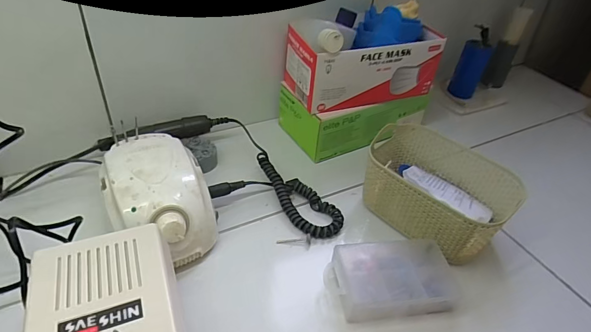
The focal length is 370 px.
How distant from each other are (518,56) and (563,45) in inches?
3.55

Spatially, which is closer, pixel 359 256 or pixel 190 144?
pixel 359 256

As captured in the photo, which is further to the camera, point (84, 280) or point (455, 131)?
point (455, 131)

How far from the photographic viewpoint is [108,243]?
12.20 inches

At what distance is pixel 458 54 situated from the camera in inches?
27.69

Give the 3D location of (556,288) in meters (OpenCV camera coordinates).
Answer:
(0.304, 0.143, 0.437)

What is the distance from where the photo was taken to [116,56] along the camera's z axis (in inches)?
22.49

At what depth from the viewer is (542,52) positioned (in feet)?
2.827

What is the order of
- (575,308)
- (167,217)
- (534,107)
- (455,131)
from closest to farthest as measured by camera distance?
(167,217) < (575,308) < (534,107) < (455,131)

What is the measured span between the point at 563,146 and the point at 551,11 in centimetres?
29.7

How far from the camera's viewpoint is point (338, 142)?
0.539m

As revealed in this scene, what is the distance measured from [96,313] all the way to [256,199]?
0.245m

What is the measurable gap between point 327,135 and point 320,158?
40 millimetres

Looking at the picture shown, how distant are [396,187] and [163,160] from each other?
256mm

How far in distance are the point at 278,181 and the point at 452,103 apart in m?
0.388

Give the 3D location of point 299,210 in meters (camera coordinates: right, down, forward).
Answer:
(0.005, 0.056, 0.474)

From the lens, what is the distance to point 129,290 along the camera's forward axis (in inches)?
11.03

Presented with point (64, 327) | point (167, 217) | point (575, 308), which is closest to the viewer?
point (64, 327)

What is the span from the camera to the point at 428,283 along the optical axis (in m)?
0.378

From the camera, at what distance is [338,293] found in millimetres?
378

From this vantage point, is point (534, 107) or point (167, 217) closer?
point (167, 217)

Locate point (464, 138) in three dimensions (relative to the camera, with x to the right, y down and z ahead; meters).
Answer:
(0.419, -0.069, 0.930)

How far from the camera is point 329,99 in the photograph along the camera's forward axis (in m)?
0.496
